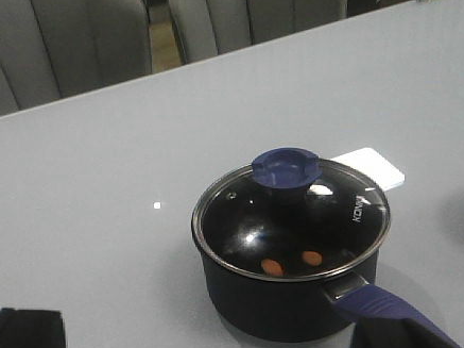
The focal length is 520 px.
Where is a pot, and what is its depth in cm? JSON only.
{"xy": [273, 280], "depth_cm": 40.5}
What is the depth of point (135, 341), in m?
0.489
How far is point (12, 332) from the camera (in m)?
0.095
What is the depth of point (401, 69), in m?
0.843
